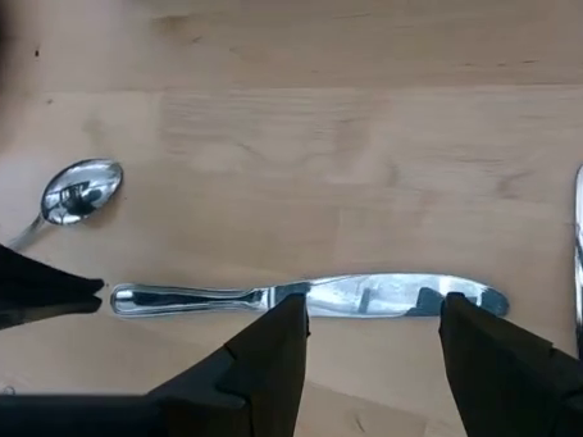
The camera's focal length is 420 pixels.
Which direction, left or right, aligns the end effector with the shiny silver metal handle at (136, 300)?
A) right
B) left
B
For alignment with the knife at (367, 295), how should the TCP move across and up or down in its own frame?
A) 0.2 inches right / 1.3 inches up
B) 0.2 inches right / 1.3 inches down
B
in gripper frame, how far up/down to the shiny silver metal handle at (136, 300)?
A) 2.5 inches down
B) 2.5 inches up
A
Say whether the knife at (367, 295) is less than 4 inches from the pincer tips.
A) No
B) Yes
B
